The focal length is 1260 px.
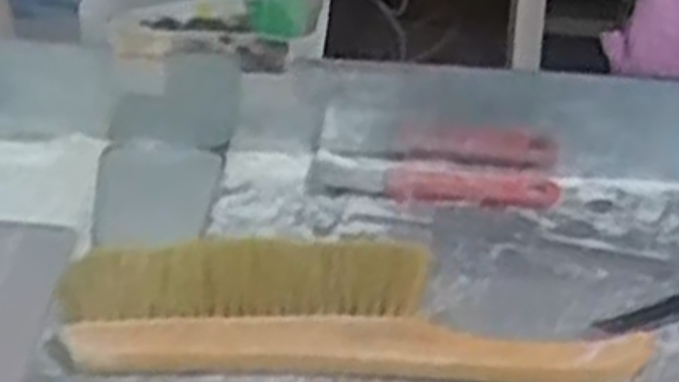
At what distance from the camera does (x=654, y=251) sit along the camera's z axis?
830 millimetres

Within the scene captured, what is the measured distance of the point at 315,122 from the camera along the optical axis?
0.875 metres

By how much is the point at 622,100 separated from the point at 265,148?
0.247m

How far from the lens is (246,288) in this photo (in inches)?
29.84

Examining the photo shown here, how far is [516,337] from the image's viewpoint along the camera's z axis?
29.74 inches

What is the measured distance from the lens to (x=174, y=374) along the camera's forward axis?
74.8cm

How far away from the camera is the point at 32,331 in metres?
0.723

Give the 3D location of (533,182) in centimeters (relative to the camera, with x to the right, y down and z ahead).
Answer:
(13.6, -0.6, 87.0)

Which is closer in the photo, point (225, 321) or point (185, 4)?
point (225, 321)

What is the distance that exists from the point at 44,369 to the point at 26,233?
0.080 metres

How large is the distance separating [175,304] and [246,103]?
152mm

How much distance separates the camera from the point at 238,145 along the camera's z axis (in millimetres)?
879

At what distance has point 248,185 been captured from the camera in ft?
2.823

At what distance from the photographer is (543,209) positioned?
2.807ft

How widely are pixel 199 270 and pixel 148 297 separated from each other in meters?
0.034

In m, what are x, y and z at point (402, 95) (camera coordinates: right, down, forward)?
(0.045, -0.068, 0.890)

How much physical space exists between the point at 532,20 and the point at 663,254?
947 mm

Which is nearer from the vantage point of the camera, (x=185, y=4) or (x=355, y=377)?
(x=355, y=377)

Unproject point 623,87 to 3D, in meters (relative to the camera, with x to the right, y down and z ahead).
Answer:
(0.189, -0.069, 0.824)

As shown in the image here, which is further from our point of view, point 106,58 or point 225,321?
point 106,58

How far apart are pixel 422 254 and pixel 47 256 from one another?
23.1 centimetres
